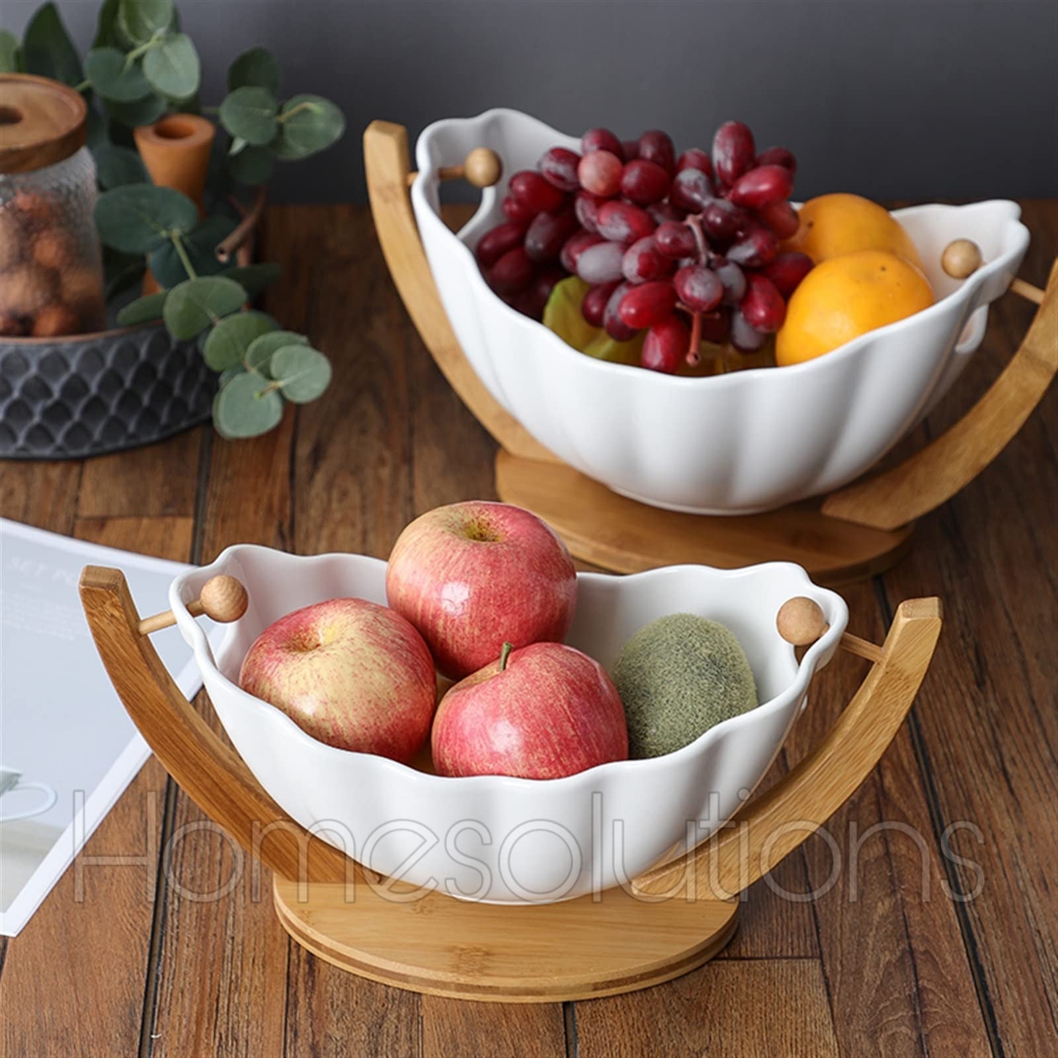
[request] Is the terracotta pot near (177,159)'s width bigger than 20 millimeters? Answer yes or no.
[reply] yes
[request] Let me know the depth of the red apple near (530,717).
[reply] 823 millimeters
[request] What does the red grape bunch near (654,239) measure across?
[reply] 161 millimeters
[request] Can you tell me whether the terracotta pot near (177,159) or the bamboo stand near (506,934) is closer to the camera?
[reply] the bamboo stand
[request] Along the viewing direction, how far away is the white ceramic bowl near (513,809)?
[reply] 816 millimeters
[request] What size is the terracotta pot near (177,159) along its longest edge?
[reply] 102 millimeters
